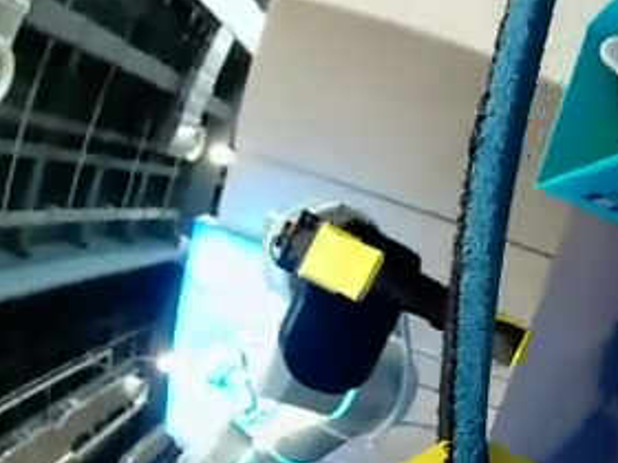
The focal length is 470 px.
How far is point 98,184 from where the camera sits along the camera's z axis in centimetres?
562.8

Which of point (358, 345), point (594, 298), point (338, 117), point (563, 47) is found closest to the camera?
point (358, 345)

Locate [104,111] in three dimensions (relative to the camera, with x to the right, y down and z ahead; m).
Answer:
(-2.593, -1.444, 5.193)

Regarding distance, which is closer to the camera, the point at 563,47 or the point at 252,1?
the point at 563,47

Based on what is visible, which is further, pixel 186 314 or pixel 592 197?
pixel 186 314

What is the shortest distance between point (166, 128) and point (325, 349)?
637.5 centimetres

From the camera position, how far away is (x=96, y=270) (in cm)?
544.6

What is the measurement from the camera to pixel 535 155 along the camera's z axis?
161.6 centimetres

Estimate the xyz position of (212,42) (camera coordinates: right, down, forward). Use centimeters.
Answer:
(-144.7, -248.9, 587.6)

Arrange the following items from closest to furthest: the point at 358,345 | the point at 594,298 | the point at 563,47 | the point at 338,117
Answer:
the point at 358,345
the point at 594,298
the point at 563,47
the point at 338,117

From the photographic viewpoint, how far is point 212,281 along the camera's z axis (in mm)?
1779

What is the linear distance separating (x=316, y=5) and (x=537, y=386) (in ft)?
4.906

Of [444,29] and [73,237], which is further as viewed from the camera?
[73,237]

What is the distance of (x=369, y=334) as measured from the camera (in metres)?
0.303

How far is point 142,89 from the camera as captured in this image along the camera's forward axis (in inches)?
225.13

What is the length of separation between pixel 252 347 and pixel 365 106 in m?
1.026

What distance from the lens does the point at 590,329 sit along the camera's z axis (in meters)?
0.553

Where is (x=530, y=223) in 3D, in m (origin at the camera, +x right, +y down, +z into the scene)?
(0.901, -0.041, 1.748)

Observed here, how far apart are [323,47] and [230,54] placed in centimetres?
516.1

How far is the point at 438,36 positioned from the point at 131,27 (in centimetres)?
456.3

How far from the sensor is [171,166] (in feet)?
22.484

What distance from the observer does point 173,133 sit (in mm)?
6140

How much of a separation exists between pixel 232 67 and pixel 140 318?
12.726ft
